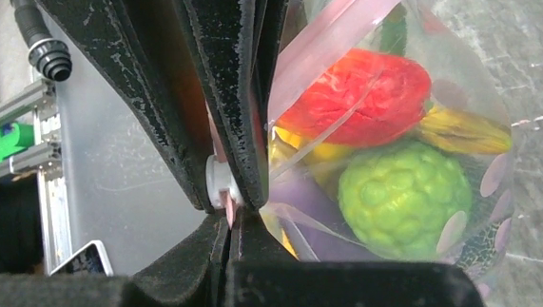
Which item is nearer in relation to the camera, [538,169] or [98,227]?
[538,169]

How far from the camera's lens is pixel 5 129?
849 mm

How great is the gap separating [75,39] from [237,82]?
33 millimetres

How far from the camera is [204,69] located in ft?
0.281

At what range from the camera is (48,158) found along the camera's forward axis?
2.423 ft

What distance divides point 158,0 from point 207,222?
59 mm

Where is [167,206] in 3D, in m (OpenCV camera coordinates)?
(-0.152, 0.078, 0.597)

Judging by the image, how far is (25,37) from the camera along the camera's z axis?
712mm

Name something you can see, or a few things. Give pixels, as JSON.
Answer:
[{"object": "pink zipper", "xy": [358, 10]}]

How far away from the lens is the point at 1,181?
82.4cm

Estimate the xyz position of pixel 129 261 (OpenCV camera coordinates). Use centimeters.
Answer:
(-22.1, 16.9, 63.2)

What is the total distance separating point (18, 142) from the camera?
81.7 centimetres

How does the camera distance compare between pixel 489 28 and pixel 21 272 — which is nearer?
pixel 489 28

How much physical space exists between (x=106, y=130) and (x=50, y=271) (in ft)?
0.938

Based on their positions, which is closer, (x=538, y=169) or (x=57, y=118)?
(x=538, y=169)

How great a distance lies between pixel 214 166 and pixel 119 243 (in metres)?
0.599

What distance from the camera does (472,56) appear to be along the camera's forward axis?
41.4 centimetres

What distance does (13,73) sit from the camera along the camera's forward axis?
2426 mm
